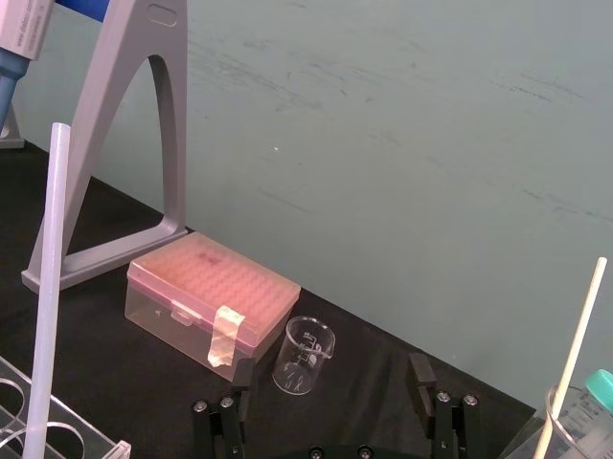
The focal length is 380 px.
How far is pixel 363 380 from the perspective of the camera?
334 millimetres

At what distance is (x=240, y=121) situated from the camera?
703 millimetres

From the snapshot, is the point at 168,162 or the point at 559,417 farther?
the point at 168,162

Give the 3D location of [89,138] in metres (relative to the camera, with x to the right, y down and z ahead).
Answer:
(-0.158, -0.070, 0.268)

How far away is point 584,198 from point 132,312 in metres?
0.606

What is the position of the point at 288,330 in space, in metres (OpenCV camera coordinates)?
(-0.016, 0.071, 0.283)

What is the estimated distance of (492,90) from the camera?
1.795 feet

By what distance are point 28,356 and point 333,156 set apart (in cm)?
51.8

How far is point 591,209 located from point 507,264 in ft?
0.458

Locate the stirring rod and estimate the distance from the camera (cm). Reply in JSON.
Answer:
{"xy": [47, 296], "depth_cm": 14.7}

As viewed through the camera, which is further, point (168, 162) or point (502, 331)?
point (502, 331)

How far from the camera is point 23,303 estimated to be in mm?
286

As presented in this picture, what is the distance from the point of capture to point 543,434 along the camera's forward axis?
8.11 inches

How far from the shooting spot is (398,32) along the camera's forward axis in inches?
22.33

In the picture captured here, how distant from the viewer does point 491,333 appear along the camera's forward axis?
0.650 meters

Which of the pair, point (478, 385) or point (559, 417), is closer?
point (559, 417)

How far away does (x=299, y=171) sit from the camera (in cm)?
69.1

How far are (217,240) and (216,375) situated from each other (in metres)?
0.542
